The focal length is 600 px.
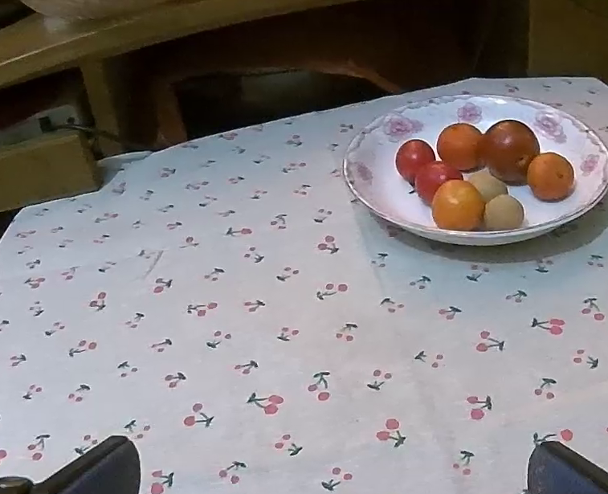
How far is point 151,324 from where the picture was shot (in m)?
0.354

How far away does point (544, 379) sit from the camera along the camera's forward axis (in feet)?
0.894

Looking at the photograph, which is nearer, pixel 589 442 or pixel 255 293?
pixel 589 442

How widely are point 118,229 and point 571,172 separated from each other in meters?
0.327

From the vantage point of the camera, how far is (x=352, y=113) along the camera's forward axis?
1.723 feet

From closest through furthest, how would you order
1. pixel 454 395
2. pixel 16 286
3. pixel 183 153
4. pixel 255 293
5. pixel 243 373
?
pixel 454 395
pixel 243 373
pixel 255 293
pixel 16 286
pixel 183 153

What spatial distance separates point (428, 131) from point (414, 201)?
0.263ft

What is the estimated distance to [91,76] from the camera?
49.8 centimetres

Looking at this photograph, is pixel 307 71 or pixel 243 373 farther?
pixel 307 71

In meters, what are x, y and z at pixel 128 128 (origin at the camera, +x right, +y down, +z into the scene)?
(-0.166, -0.114, 0.541)

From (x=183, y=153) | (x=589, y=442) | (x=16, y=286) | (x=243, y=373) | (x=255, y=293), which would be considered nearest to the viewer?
(x=589, y=442)

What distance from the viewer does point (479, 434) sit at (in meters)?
0.256

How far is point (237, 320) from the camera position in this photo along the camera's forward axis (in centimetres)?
34.4

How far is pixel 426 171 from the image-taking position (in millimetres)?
375

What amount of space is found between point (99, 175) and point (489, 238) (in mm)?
344

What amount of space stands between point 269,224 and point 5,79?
264 mm

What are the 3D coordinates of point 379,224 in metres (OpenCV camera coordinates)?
(0.050, -0.015, 0.393)

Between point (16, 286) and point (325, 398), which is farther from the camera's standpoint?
point (16, 286)

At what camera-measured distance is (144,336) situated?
345 millimetres

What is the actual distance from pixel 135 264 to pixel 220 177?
11.3 centimetres

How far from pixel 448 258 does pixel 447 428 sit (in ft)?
0.403

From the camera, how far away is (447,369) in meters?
0.291

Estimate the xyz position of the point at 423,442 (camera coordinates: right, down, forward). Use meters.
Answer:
(0.054, 0.089, 0.259)
